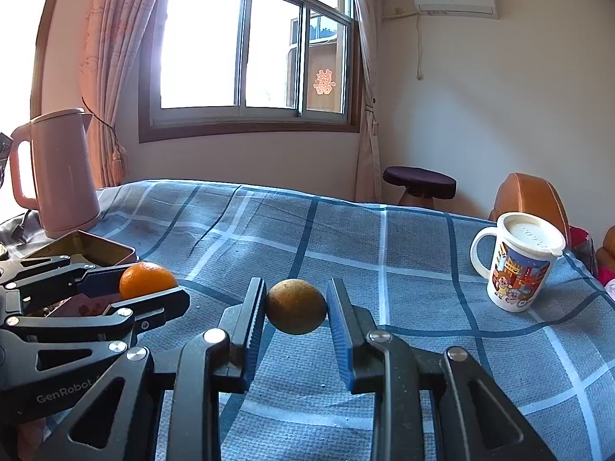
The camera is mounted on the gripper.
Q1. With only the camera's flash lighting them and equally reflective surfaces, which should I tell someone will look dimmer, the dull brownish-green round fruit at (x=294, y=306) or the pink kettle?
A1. the pink kettle

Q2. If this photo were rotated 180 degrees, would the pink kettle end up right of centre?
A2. yes

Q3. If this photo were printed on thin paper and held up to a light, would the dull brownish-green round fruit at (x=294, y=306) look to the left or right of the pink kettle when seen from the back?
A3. left

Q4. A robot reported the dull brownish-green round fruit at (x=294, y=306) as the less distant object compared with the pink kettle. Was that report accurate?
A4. yes

